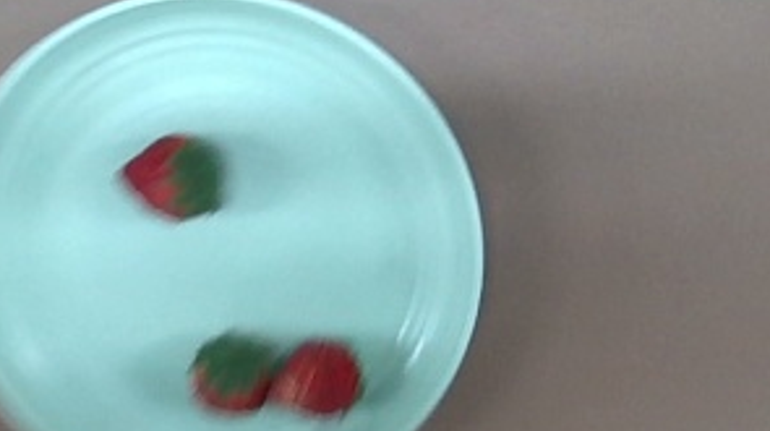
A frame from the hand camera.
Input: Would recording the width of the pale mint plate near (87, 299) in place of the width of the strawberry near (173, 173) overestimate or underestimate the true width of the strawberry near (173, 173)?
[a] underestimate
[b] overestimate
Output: [b]
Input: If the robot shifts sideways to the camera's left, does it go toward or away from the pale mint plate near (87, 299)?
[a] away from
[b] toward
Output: [b]
